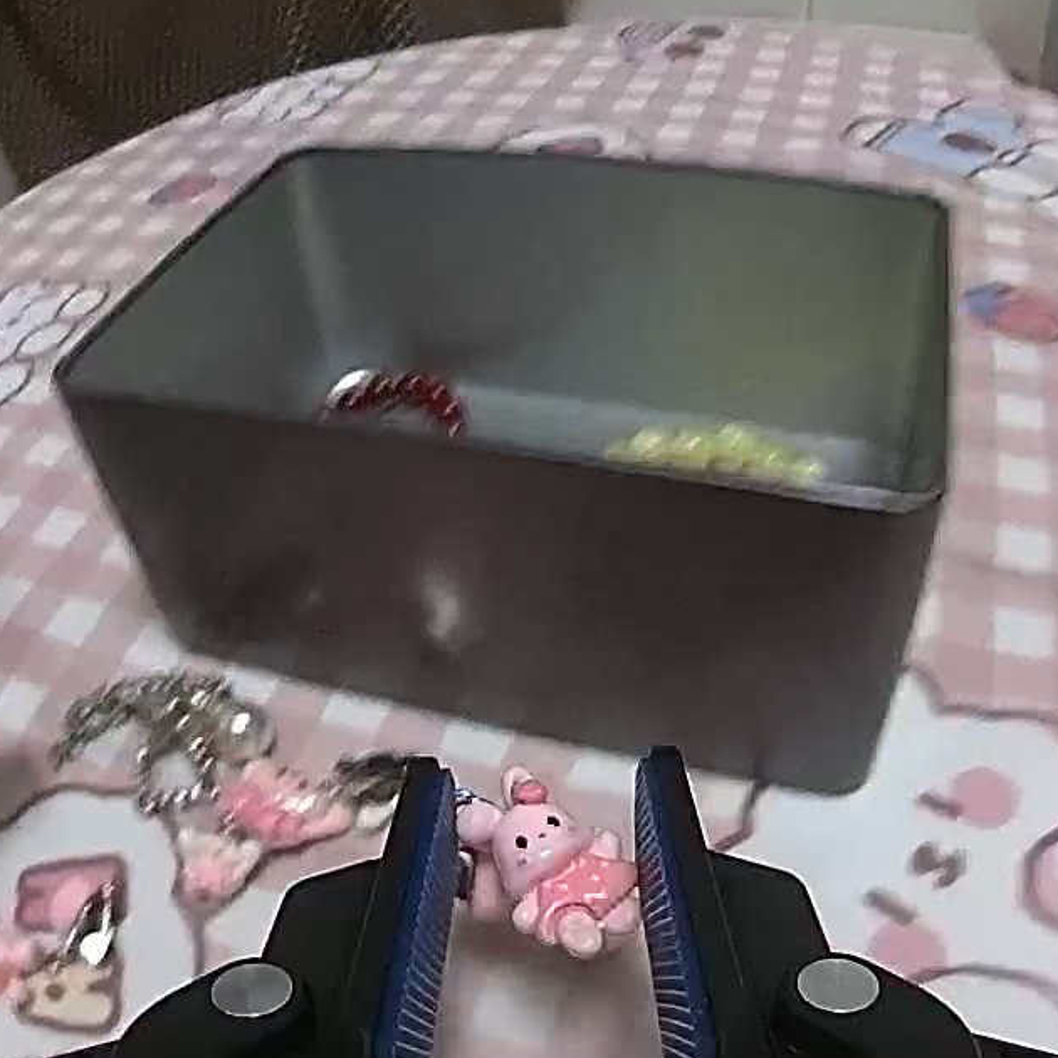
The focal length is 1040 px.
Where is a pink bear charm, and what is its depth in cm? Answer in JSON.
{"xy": [549, 872], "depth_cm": 12.5}
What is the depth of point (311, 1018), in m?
0.077
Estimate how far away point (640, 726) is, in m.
0.175
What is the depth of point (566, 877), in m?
0.124
